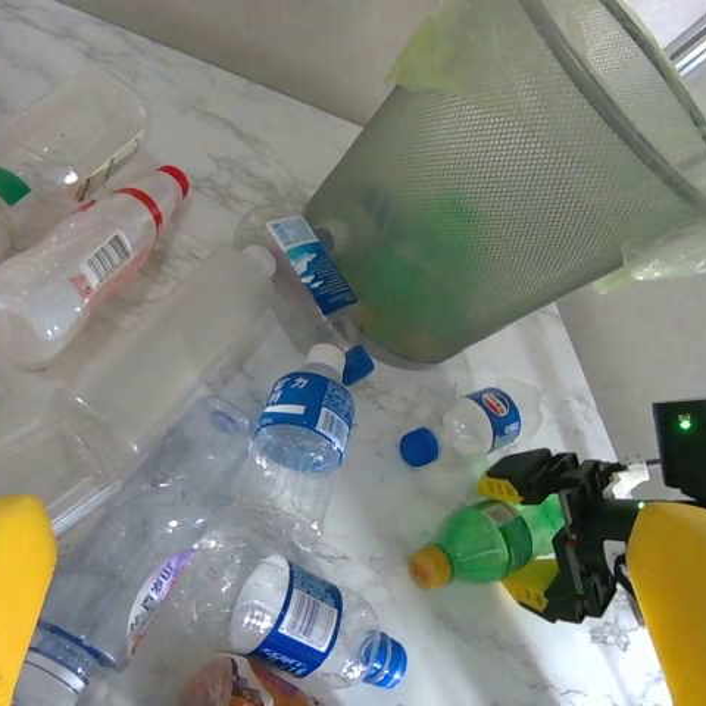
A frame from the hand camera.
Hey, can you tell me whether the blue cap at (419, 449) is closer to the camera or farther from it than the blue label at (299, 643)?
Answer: farther
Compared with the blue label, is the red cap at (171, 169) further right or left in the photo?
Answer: left
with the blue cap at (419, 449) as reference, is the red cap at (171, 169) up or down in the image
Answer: up
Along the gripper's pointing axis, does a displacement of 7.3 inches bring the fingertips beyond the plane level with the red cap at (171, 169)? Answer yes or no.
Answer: no
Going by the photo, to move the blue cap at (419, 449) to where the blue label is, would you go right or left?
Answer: left
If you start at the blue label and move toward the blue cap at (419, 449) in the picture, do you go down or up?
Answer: up
